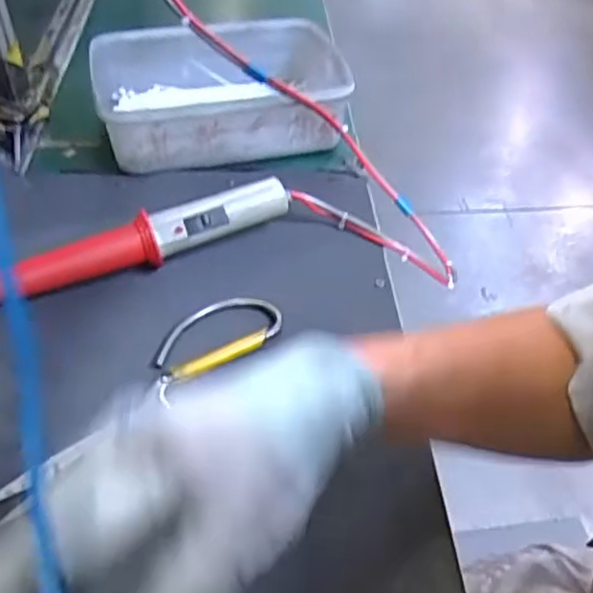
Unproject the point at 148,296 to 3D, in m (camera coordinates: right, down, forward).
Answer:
(-0.106, -0.001, 0.482)

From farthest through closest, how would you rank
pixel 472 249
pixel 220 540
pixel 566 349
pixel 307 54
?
pixel 472 249, pixel 307 54, pixel 566 349, pixel 220 540

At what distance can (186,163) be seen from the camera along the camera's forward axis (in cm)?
57.7

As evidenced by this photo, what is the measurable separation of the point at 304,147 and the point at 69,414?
31.5 centimetres

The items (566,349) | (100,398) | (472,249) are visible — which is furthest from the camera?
(472,249)

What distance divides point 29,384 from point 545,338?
308mm

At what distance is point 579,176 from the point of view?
2184mm

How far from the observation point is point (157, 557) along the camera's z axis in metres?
0.222

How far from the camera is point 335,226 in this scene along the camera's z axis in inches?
21.06

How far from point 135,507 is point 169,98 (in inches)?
20.92

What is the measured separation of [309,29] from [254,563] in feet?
1.843

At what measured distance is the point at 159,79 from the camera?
658 millimetres

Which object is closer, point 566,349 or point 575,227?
point 566,349

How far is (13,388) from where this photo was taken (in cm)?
42.1

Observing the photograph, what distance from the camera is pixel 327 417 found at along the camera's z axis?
0.259 m

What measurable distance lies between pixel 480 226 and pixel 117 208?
126.6 cm

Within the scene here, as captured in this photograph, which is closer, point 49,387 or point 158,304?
point 49,387

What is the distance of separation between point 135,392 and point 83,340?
57 millimetres

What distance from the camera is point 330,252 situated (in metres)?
0.517

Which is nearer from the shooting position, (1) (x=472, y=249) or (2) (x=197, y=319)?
(2) (x=197, y=319)

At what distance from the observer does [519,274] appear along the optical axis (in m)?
1.530

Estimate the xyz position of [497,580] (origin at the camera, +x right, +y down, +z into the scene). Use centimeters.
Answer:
(12.6, 17.6, 42.0)

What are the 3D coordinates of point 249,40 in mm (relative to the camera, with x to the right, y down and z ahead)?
(-49, -262, 667)
